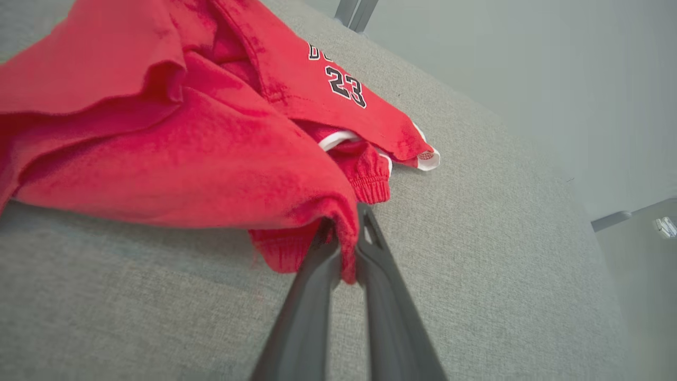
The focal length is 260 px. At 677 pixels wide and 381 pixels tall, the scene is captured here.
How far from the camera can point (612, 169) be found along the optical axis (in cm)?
71.6

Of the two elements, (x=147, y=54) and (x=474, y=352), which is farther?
(x=474, y=352)

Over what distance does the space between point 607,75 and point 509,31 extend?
253 millimetres

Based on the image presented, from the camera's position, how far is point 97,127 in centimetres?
9.8

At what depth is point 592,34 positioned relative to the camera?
498 millimetres

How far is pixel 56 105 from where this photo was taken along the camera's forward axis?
87 millimetres

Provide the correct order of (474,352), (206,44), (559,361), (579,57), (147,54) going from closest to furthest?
(147,54)
(206,44)
(474,352)
(559,361)
(579,57)

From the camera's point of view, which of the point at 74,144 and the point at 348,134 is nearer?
the point at 74,144

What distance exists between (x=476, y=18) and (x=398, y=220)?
1.836 ft

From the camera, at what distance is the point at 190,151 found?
0.10 meters

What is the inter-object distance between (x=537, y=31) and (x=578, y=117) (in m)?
0.27

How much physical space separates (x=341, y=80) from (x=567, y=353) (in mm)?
300

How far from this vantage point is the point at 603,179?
0.75 meters

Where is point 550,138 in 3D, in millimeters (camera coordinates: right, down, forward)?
(585, -139, 697)

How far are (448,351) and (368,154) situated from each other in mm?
144

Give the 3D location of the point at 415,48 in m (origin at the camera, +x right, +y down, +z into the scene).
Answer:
(0.185, -0.332, 0.607)

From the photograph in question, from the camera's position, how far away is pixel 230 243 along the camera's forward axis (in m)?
0.15

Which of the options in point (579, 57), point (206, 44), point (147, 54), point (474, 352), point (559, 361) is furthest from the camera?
point (579, 57)

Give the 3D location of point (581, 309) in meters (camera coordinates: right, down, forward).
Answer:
(0.244, 0.121, 0.250)

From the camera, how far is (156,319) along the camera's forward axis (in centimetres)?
12.4

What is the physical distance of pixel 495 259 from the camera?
22.8 cm

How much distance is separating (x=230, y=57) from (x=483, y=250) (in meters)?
0.25

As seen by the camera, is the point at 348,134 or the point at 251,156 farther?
the point at 348,134
